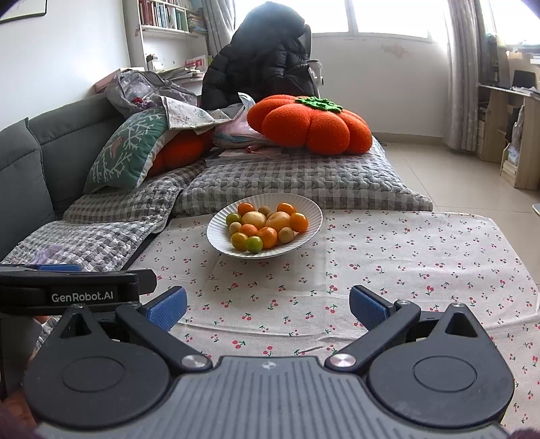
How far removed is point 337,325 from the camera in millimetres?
296

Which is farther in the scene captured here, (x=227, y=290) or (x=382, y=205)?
(x=382, y=205)

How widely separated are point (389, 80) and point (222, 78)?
1620mm

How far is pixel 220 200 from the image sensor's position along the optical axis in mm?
578

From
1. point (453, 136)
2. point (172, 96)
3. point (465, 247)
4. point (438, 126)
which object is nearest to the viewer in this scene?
point (465, 247)

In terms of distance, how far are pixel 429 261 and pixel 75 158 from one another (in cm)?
113.5

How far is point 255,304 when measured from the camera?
1.147 feet

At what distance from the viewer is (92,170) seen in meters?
0.68

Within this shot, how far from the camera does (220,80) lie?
3.804 ft

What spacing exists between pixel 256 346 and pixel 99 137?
103.3cm

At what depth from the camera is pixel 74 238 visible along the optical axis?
1.562 ft

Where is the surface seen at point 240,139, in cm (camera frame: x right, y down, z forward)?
(-8.9, -28.2, 75.4)

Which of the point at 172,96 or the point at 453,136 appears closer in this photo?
the point at 172,96

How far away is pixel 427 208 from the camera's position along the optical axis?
0.48 metres

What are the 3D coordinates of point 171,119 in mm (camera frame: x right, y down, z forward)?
(-294, -335, 672)

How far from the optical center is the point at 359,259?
396 mm

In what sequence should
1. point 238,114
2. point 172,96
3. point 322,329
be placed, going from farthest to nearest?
point 172,96
point 238,114
point 322,329

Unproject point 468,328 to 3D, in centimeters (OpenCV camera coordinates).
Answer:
(6.9, 3.4, 6.1)

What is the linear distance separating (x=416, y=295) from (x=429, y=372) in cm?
32.3

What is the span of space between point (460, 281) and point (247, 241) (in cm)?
35.4

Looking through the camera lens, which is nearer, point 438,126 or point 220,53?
point 220,53

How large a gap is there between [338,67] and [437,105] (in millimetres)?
1018

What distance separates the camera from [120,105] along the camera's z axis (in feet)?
2.83
